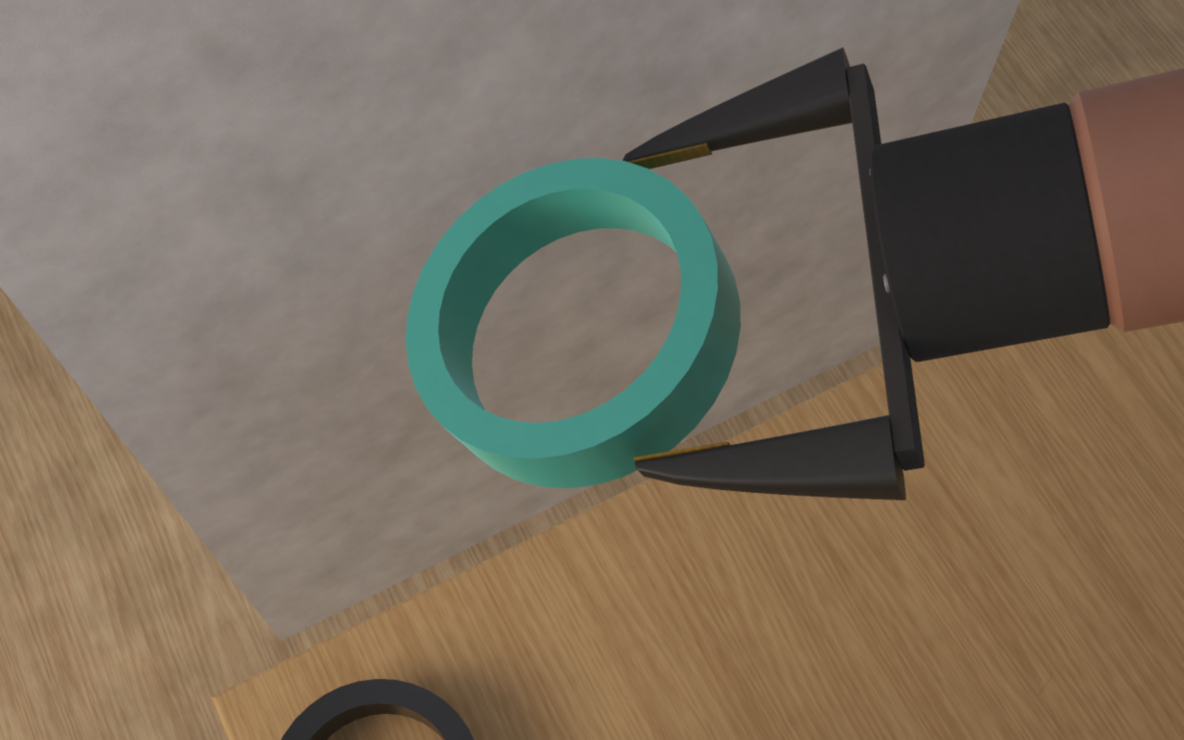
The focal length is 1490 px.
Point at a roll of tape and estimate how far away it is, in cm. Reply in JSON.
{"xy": [515, 237], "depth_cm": 46.3}
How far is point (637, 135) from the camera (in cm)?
92.9
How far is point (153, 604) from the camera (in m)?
1.415
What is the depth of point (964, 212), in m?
0.377
